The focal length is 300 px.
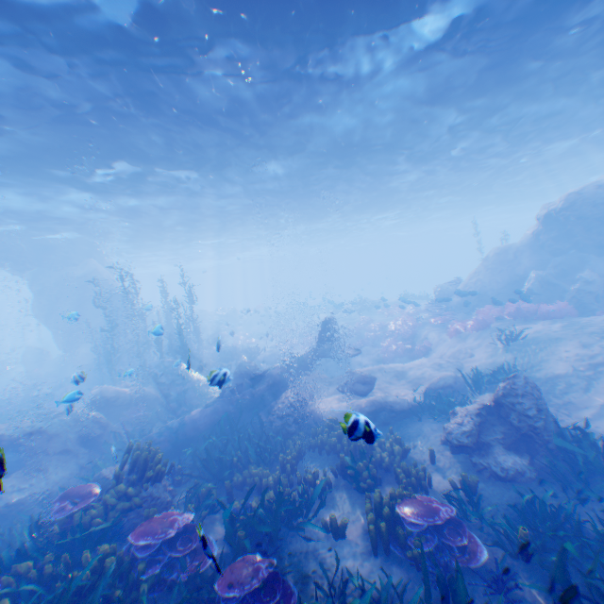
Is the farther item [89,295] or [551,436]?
[89,295]

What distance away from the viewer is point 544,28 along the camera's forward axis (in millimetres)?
9930

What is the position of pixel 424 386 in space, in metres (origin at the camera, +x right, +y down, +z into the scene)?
(5.25, 3.63, 12.98)

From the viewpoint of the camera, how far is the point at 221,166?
1689 centimetres

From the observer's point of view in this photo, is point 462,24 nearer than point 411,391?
Yes

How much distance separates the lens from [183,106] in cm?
1123

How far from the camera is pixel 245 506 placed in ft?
24.7

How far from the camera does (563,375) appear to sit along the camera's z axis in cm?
1069

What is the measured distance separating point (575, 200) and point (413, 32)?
13965 mm

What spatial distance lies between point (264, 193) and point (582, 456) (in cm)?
2175

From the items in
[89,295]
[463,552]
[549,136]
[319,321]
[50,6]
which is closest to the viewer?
[463,552]

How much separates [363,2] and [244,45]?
136 inches

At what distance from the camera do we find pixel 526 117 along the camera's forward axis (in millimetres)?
16234

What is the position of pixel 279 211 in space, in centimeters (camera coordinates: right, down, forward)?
(-211, -858, 2877)

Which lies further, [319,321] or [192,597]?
[319,321]

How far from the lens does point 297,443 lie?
974 cm

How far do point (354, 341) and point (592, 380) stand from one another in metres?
18.1

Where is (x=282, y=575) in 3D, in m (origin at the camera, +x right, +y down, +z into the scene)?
(-0.36, 5.08, 5.61)

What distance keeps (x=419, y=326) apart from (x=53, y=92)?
23349 mm

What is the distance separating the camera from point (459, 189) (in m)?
30.0

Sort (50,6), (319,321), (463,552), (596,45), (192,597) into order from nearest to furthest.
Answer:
1. (192,597)
2. (463,552)
3. (50,6)
4. (596,45)
5. (319,321)

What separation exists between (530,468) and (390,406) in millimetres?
4435

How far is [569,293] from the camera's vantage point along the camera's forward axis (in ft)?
53.8
